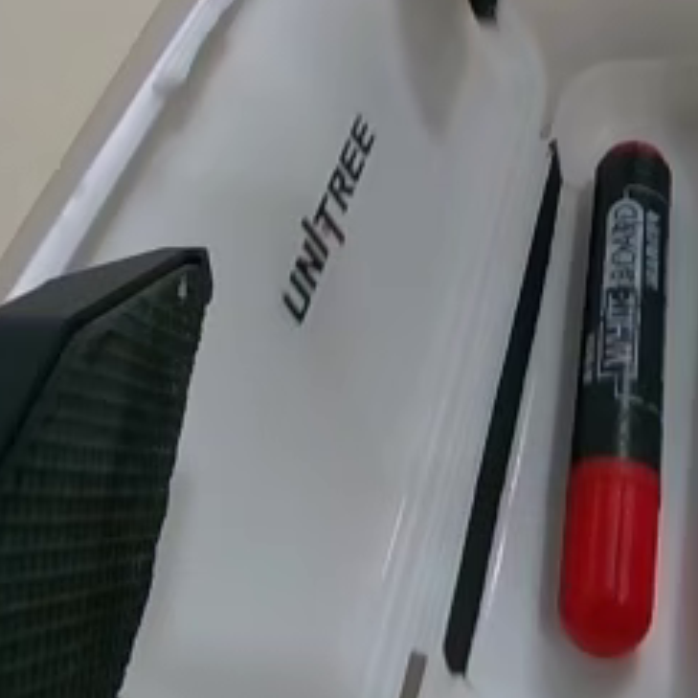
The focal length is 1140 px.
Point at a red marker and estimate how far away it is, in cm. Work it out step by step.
Location: (613, 489)
Edge pixels: (578, 397), (658, 401)
Span in pixels = sqrt((658 - 578)^2 + (401 - 397)^2) = 80 px
True span: about 1.5 cm
Depth = focal length * true span / span in pixels = 1140 * 1.5 / 80 = 21.4 cm
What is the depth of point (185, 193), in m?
0.16
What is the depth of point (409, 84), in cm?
22.3
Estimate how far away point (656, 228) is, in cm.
24.8
